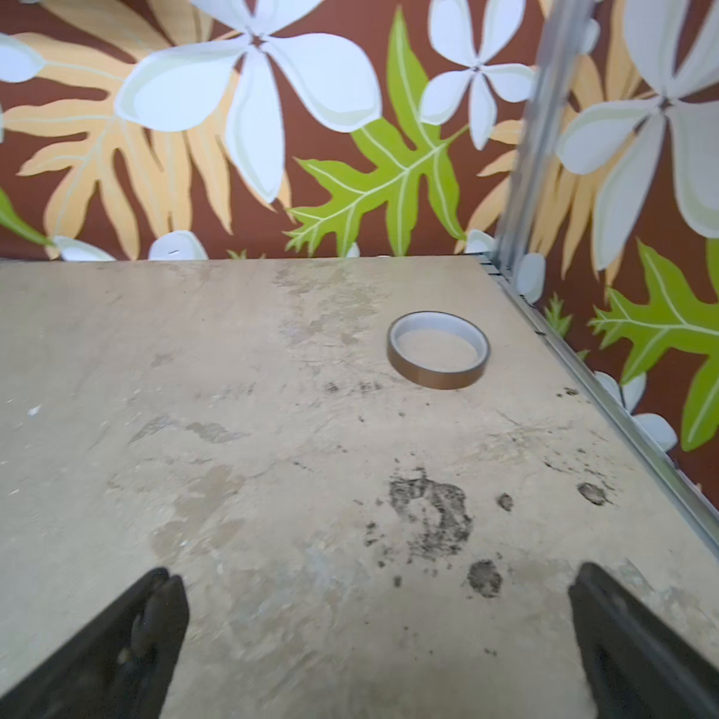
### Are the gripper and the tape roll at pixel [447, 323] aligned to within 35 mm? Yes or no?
no

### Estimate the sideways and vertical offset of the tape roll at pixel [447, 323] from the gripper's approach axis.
6.8 cm right; 5.1 cm down

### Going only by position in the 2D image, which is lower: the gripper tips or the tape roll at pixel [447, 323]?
the gripper tips

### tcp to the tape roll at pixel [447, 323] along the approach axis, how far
28.6 cm

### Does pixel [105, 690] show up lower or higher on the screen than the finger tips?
lower

